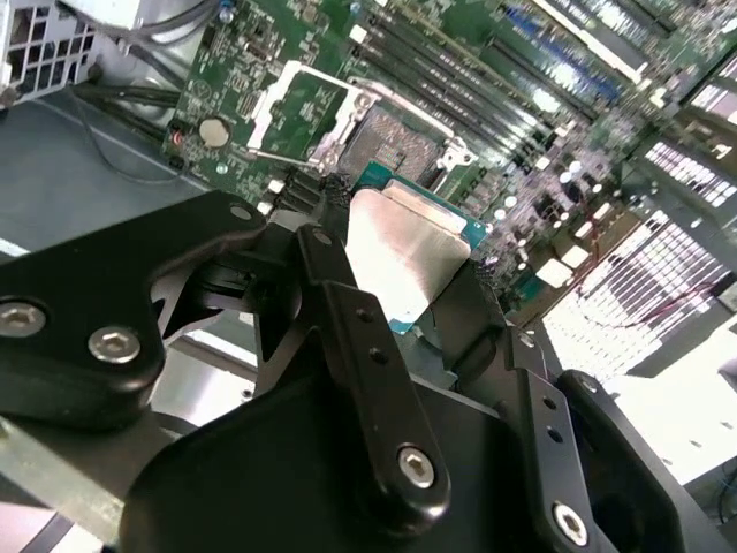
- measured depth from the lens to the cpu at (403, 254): 0.148 m
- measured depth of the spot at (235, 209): 0.107 m
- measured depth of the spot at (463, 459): 0.075 m
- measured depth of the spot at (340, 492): 0.062 m
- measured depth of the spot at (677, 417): 0.494 m
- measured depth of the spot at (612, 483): 0.091 m
